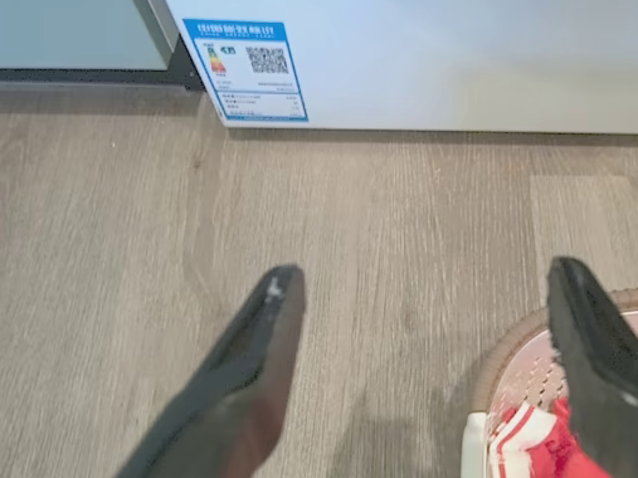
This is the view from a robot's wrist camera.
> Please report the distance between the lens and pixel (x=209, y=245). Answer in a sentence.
Along the camera's viewing axis, pixel (x=209, y=245) is 51.8 centimetres out.
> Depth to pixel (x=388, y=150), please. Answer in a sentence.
Looking through the camera, pixel (x=388, y=150) is about 53.1 centimetres away.
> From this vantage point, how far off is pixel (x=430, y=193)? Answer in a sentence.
The image puts pixel (x=430, y=193) at a depth of 50.7 centimetres.
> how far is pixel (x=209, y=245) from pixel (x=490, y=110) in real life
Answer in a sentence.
Taking depth into account, pixel (x=490, y=110) and pixel (x=209, y=245) are 24.7 centimetres apart.
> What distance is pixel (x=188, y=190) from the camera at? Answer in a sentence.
Pixel (x=188, y=190) is at a depth of 54.5 centimetres.
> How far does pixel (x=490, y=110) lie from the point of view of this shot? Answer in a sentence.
Pixel (x=490, y=110) appears at a camera distance of 46.5 centimetres.
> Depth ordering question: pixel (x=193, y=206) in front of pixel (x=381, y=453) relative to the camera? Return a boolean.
false
